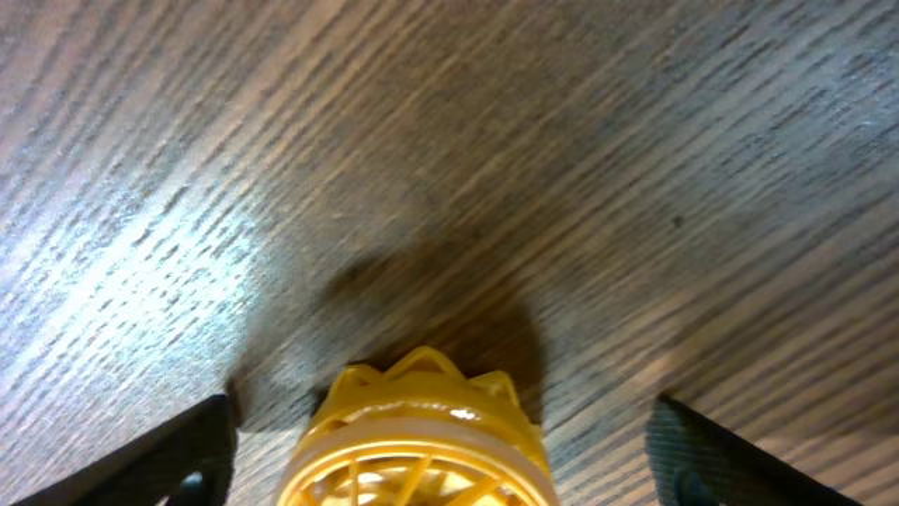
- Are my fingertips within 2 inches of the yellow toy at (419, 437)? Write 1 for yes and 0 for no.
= 1
